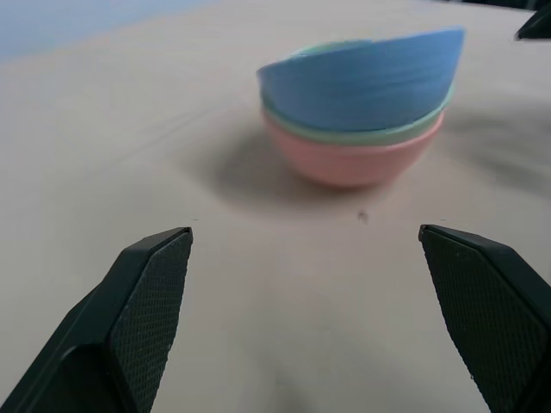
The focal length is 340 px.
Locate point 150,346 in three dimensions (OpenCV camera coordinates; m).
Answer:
(-0.026, 0.028, 0.069)

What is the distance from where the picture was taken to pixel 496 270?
6.9 cm

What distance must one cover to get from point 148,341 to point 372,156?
0.184m

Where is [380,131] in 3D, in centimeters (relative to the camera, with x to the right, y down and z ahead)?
(6.4, -4.7, 20.8)

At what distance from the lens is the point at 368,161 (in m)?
0.222

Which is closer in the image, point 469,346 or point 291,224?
point 469,346

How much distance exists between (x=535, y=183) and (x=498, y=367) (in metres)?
0.250

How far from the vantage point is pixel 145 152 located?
32.2 cm

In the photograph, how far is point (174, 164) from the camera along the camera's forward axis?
30.4 centimetres

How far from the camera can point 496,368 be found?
6.8cm

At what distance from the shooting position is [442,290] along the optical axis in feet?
0.296

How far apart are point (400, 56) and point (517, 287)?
0.153m

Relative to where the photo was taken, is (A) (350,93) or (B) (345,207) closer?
(A) (350,93)

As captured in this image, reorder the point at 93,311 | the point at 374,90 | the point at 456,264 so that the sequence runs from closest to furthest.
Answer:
the point at 93,311 < the point at 456,264 < the point at 374,90

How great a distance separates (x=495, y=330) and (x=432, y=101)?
0.172 metres

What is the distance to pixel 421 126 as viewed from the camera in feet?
0.703

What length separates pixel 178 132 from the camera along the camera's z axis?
1.138 ft

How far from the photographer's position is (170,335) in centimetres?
8.1

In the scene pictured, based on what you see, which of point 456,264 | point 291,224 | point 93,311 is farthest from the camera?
point 291,224

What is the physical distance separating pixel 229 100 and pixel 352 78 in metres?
0.233

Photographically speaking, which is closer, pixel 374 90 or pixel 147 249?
pixel 147 249

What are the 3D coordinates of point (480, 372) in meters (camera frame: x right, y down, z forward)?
(0.045, 0.036, 0.073)

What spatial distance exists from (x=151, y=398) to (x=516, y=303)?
0.242ft
